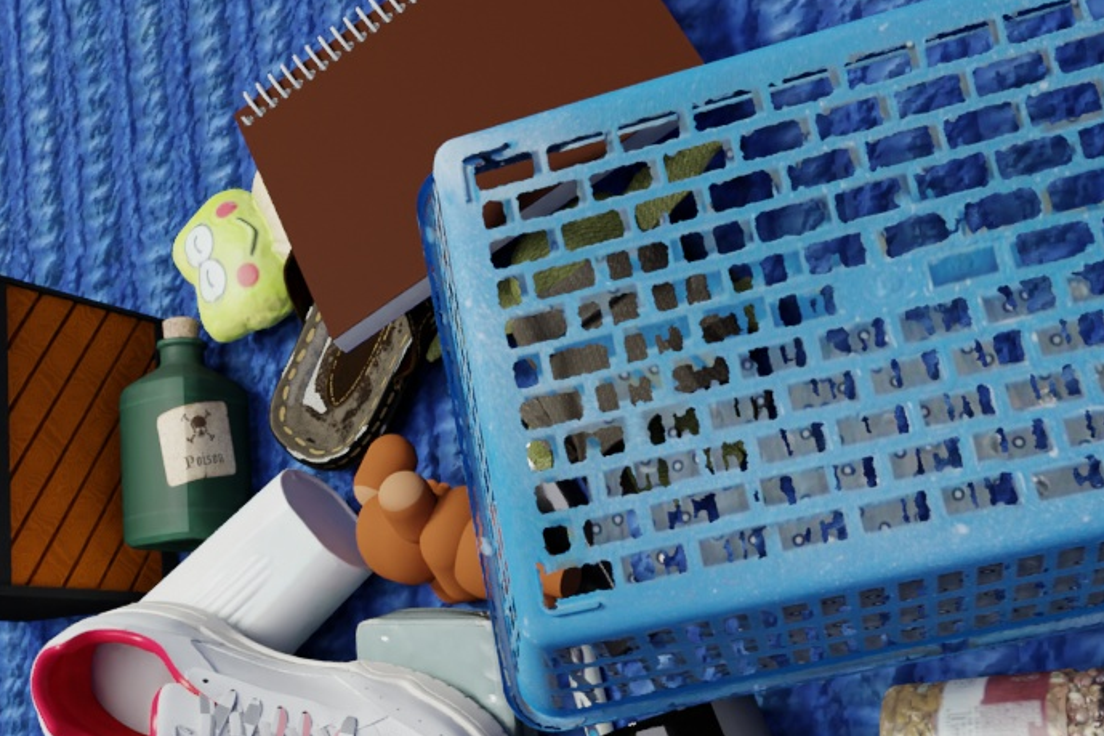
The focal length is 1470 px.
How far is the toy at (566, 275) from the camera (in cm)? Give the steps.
Edge pixels: (713, 141), (554, 508)
Actual size ~ 18.6 cm
Apparent size = sqrt((713 - 554)**2 + (508 - 141)**2) = 400 px
Depth = focal length * actual size / apparent size = 1470 * 18.6 / 400 = 68.4 cm
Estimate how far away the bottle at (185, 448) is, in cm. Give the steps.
Edge pixels: (182, 317), (188, 551)
Actual size ~ 13.4 cm
Apparent size = sqrt((188 - 182)**2 + (551 - 317)**2) = 234 px
Depth = focal length * actual size / apparent size = 1470 * 13.4 / 234 = 84.2 cm
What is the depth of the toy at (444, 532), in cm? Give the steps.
Edge pixels: (372, 442), (571, 594)
Actual size ~ 12.3 cm
Apparent size = sqrt((571 - 372)**2 + (594 - 442)**2) = 250 px
Depth = focal length * actual size / apparent size = 1470 * 12.3 / 250 = 72.3 cm
